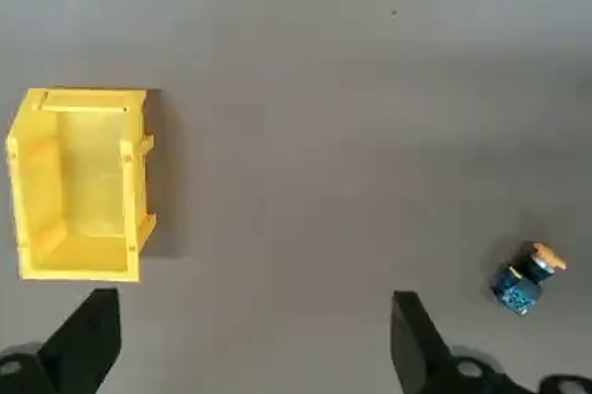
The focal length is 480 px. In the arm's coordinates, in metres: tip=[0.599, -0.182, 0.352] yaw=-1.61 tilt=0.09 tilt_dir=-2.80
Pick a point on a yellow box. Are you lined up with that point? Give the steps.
Yellow box: at (77, 144)
Where the gripper would land: (269, 122)
Offset right in the picture ≈ -0.202 m
Offset up in the picture ≈ -0.021 m
Picture right, in the arm's axes = (cos(yaw), sin(yaw)) = (cos(-1.61), sin(-1.61)) = (-0.039, -0.999)
Picture up, in the arm's axes = (-sin(yaw), cos(yaw)) = (0.999, -0.039)
Move = offset right × picture right + offset up × picture up = -0.202 × (-0.039, -0.999) + (-0.021) × (0.999, -0.039) = (-0.013, 0.203) m
New position = tip + move = (0.599, -0.182) + (-0.013, 0.203) = (0.586, 0.021) m
Length of the move = √((-0.013)² + 0.203²) = 0.203 m
Lined up (within 0.02 m)? 0.203 ≥ 0.02, so no
